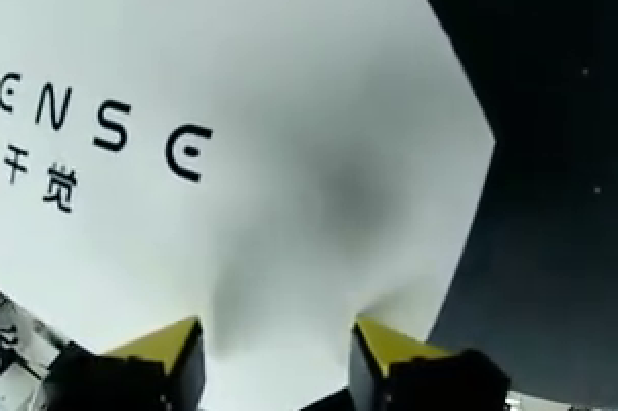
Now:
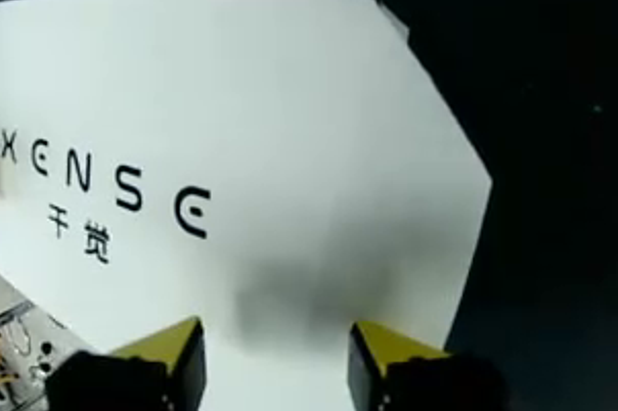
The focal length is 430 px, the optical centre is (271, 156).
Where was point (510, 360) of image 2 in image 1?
[491, 286]
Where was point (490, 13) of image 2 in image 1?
out of view
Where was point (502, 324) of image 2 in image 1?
[487, 254]
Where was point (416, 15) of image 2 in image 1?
out of view
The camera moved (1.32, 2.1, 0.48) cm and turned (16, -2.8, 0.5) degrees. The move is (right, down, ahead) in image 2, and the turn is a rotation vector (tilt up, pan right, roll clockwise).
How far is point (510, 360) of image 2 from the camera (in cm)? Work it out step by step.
Same point in image 1: (491, 286)
Lens distortion: too large to triangulate
Depth ≈ 13.9 cm
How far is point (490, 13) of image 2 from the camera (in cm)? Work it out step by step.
Same point in image 1: out of view, so can't triangulate
Depth ≈ 11.9 cm
